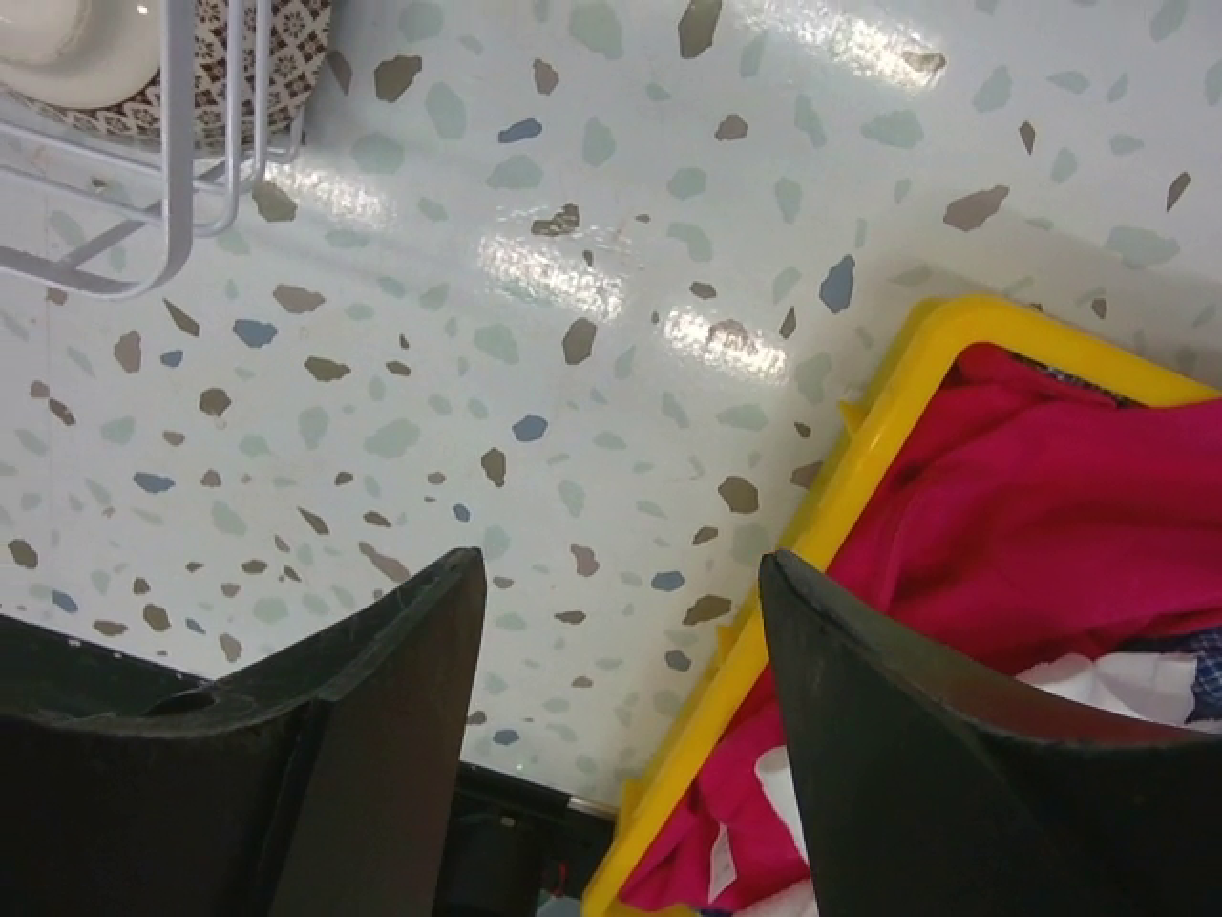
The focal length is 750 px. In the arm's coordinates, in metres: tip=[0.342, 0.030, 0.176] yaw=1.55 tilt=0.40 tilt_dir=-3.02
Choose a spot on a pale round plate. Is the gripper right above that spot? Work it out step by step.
Pale round plate: at (69, 52)
Spot straight below the gripper: (648, 321)
Offset right in the image ≈ -0.146 m
Offset up in the image ≈ 0.091 m
Image right, in the arm's axes = (cos(yaw), sin(yaw)) = (cos(1.55), sin(1.55)) = (0.021, 1.000)
Image up, in the arm's axes = (-sin(yaw), cos(yaw)) = (-1.000, 0.021)
Move = offset right × image right + offset up × image up = -0.146 × (0.021, 1.000) + 0.091 × (-1.000, 0.021) = (-0.094, -0.144) m
Target = tip + move = (0.342, 0.030) + (-0.094, -0.144) = (0.248, -0.114) m
Distance to move = √((-0.094)² + (-0.144)²) = 0.172 m
Lined up (within 0.02 m)? 0.172 ≥ 0.02, so no
